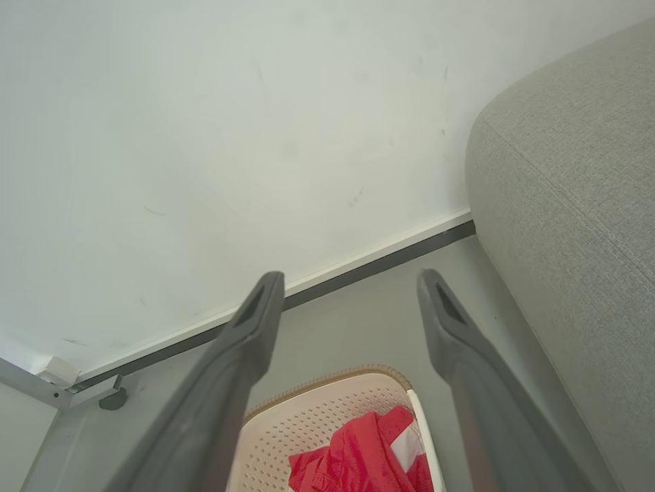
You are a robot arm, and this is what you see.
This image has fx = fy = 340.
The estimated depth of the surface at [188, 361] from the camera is 889 millimetres.
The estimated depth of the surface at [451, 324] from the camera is 88 millimetres.
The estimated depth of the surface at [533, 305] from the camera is 353 millimetres.
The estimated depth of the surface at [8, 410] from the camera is 798 millimetres.
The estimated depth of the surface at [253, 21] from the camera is 520 millimetres.
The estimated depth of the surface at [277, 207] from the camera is 696 millimetres.
